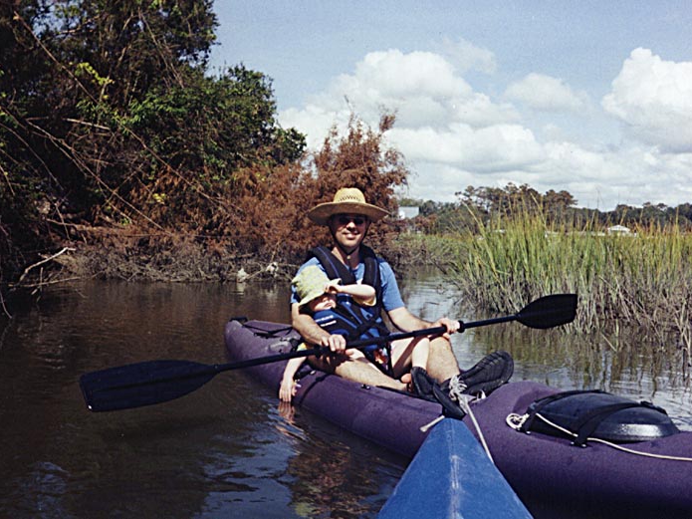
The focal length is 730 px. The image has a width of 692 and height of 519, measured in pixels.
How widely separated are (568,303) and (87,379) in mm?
3049

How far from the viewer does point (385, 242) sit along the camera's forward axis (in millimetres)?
16444

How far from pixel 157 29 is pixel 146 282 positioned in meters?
5.77

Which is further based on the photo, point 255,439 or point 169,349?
point 169,349

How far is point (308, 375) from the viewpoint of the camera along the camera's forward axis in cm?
485

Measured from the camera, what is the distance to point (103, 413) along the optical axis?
4.66m

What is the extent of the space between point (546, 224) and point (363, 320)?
437cm

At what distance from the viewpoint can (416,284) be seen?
1517 centimetres

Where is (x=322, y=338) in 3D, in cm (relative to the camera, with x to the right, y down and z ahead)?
(-14, 47, 435)

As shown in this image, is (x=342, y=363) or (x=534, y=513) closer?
(x=534, y=513)

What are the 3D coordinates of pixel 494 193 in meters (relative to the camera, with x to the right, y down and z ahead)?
(2.04, -0.91, 10.02)

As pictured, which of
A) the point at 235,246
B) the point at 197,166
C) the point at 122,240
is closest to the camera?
the point at 197,166

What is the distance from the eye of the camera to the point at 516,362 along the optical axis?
6.63 m

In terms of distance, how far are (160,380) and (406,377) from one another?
5.09 ft

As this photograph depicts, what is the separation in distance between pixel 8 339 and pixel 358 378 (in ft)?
13.8

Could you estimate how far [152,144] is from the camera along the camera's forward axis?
10.2 m

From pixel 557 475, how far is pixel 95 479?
217cm

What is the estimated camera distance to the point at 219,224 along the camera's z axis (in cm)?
1385

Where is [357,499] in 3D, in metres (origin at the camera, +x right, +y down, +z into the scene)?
(0.06, 1.11, 3.36)

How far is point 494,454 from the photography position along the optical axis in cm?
341

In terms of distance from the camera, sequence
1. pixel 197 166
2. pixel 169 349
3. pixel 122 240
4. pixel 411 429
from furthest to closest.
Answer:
pixel 122 240 > pixel 197 166 > pixel 169 349 > pixel 411 429

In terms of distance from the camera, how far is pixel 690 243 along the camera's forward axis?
24.8ft

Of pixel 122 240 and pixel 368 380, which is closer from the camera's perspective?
pixel 368 380
